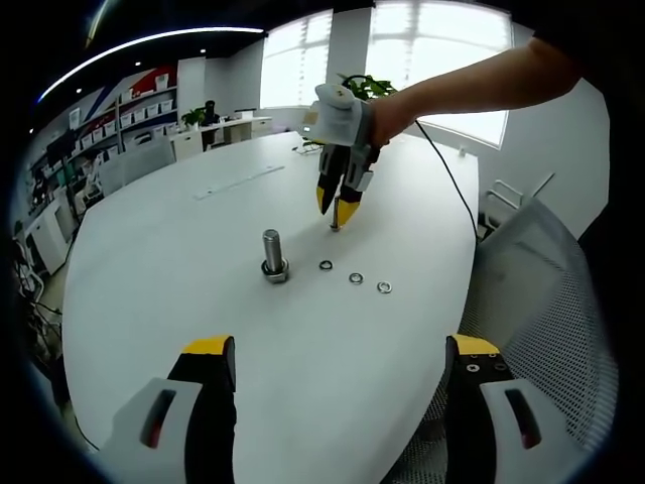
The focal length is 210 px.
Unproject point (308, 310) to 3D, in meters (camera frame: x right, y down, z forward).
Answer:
(-0.027, 0.069, 0.229)

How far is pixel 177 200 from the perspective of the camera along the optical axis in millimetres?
441

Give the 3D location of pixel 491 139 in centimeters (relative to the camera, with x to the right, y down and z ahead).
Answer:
(181.4, -124.1, 172.2)

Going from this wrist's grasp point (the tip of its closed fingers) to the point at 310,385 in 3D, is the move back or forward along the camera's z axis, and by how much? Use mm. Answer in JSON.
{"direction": "forward", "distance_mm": 46}

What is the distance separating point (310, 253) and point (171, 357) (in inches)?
9.16

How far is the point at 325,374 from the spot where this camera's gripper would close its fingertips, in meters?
0.081

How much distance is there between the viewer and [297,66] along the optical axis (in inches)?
101.72

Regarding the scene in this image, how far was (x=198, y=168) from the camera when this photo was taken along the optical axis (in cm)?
65.2

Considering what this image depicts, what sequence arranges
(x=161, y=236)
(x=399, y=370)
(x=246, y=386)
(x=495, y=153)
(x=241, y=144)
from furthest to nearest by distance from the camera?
(x=495, y=153)
(x=241, y=144)
(x=161, y=236)
(x=399, y=370)
(x=246, y=386)

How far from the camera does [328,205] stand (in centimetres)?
34.3

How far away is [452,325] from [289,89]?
401.0 cm

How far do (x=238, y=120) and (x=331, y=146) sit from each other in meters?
3.126

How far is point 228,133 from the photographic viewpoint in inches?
97.82

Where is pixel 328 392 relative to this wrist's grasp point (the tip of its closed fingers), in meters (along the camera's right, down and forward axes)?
(-0.008, 0.069, 0.041)

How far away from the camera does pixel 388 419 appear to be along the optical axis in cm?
13.5

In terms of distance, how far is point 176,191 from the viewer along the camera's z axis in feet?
1.599

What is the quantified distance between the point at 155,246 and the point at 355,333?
14.57 inches

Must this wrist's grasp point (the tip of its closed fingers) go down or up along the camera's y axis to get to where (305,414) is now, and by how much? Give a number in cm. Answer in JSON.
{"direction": "down", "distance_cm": 8.2}

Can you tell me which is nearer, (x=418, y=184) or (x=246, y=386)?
(x=246, y=386)

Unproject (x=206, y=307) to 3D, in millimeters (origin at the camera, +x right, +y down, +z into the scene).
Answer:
(-152, 71, 215)

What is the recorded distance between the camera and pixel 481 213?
4.014 ft

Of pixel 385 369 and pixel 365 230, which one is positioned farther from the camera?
pixel 365 230

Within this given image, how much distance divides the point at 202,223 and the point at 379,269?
0.334 meters

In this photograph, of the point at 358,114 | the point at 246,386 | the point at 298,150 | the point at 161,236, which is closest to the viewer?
the point at 246,386

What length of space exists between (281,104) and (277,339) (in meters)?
4.067

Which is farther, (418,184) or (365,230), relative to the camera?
(418,184)

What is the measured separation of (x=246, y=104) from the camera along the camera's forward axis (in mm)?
3404
